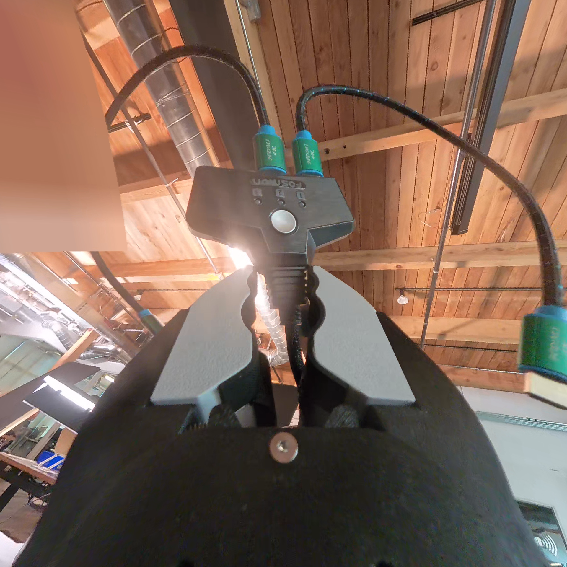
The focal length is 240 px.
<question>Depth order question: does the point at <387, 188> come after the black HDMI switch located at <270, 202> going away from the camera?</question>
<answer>Yep</answer>
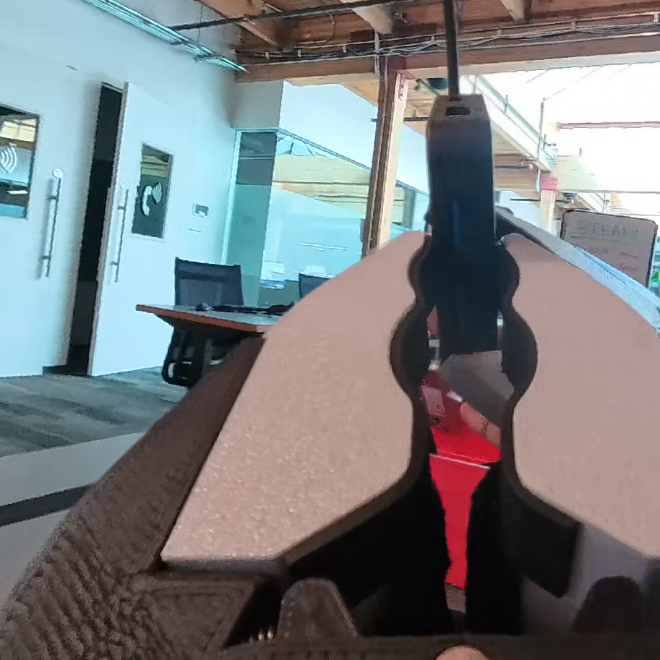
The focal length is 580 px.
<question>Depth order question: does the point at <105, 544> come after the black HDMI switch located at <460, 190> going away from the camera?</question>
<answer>Nope</answer>
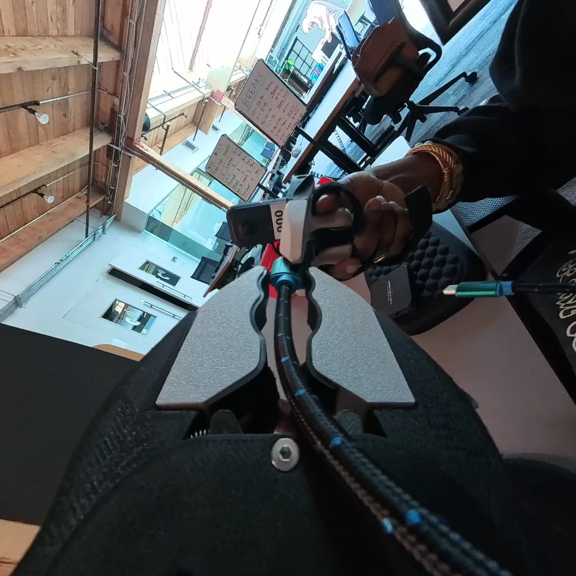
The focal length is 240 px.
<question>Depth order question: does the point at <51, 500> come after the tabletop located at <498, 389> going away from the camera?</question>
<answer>Yep</answer>
